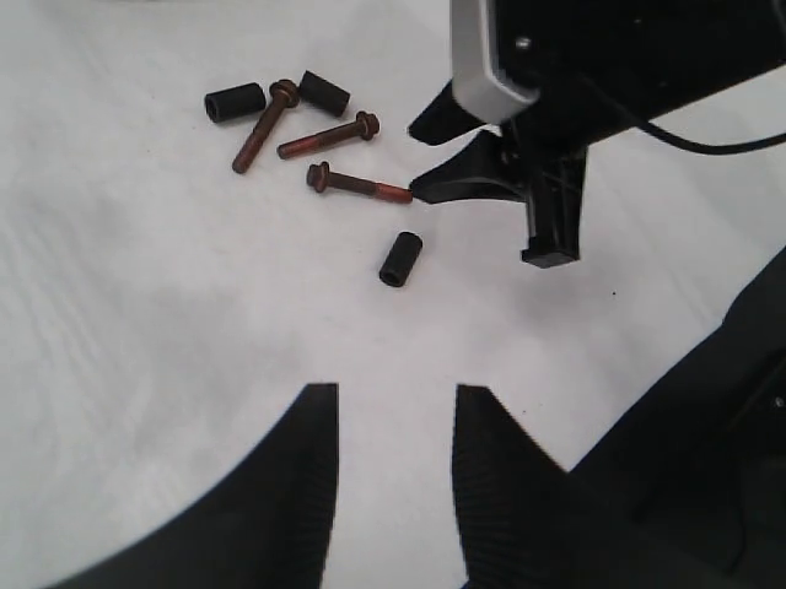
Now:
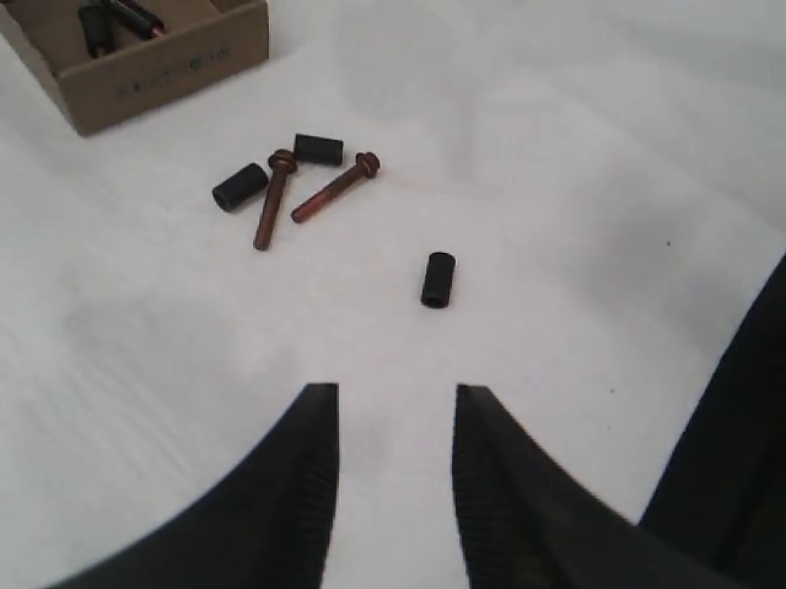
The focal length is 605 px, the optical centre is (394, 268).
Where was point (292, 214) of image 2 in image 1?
[279, 147]
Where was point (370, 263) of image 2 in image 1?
[341, 220]
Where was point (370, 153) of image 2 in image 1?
[373, 116]
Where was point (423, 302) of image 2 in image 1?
[380, 275]
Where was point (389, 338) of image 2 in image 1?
[339, 298]
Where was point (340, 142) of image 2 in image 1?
[347, 95]
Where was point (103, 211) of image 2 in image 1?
[86, 78]
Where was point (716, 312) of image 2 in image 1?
[634, 365]
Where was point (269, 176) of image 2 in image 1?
[267, 102]
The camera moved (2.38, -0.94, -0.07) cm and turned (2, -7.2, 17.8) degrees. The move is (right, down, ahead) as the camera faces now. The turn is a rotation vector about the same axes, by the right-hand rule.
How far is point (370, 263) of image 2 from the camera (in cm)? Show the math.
Match in image 1: (341, 220)
Lens distortion: small
Without the rotation = (341, 220) rotated by (-2, 7.2, -17.8) degrees = (407, 248)
Disparity in x = 407 - 370 = 37 px
Pixels from centre = 407 - 394 = 13 px
Depth = (focal length · move right - pixels from centre · move ahead) / disparity = (605 · 2.38 - 13 · (-0.07)) / 37 = (1439.9 - (-0.91)) / 37 = 1440.81 / 37 = 38.9 cm
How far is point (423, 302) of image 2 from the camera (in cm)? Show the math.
Match in image 1: (380, 275)
Lens distortion: small
Without the rotation = (380, 275) rotated by (-2, 7.2, -17.8) degrees = (461, 288)
Disparity in x = 461 - 423 = 38 px
Pixels from centre = 461 - 394 = 67 px
Depth = (focal length · move right - pixels from centre · move ahead) / disparity = (605 · 2.38 - 67 · (-0.07)) / 38 = (1439.9 - (-4.69)) / 38 = 1444.59 / 38 = 38.0 cm
